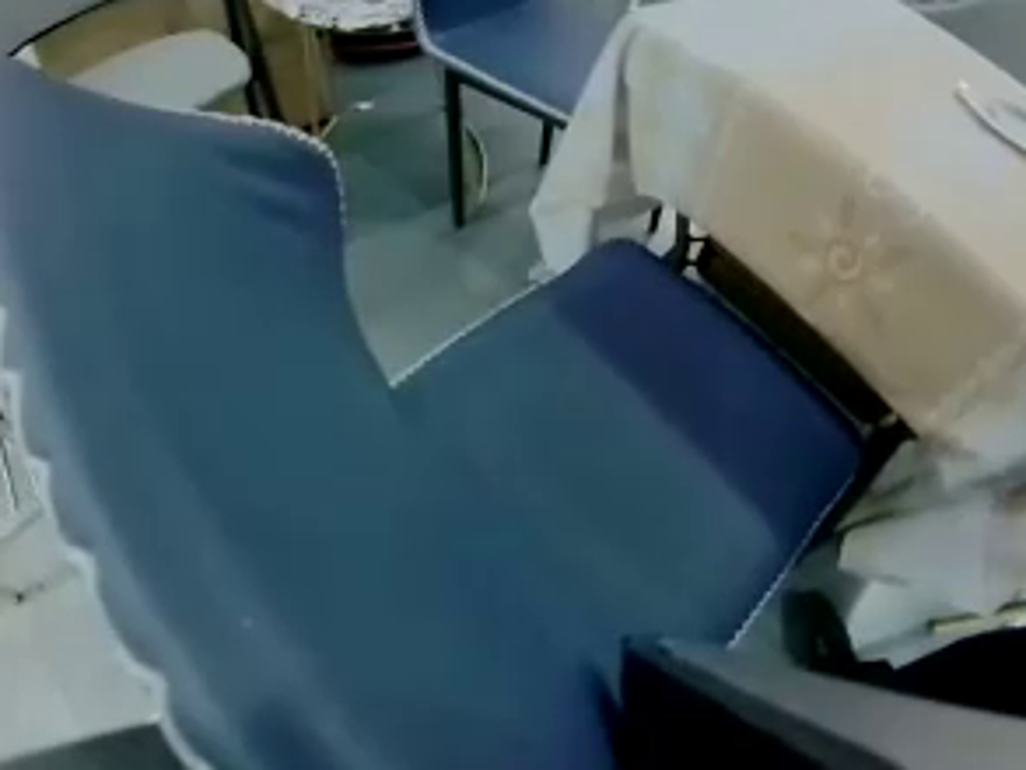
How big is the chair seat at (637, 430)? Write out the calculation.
True size ≈ 37.4 cm
Edges: (531, 294), (764, 592)
Size in pixels = √((764 - 531)² + (592 - 294)²) = 378 px
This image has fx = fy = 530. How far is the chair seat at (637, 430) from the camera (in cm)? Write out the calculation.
Depth = focal length × true size / size in pixels = 530 × 37.4 / 378 = 52.4 cm
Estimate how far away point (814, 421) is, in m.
0.527
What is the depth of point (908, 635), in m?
0.804
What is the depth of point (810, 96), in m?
0.427
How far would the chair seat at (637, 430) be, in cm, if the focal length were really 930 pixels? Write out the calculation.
Depth = focal length × true size / size in pixels = 930 × 37.4 / 378 = 92.0 cm
